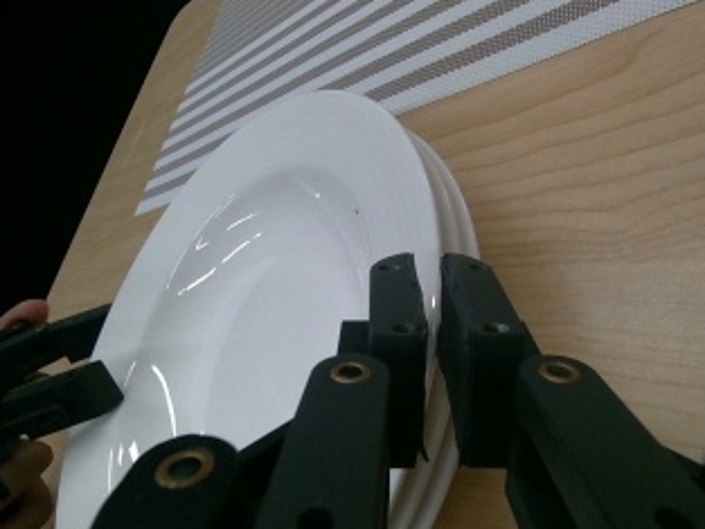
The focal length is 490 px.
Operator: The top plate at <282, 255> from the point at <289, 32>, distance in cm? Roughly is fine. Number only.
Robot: 24
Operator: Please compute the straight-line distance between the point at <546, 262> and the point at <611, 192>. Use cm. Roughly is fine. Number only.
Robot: 3
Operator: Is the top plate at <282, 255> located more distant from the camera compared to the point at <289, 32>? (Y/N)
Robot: N
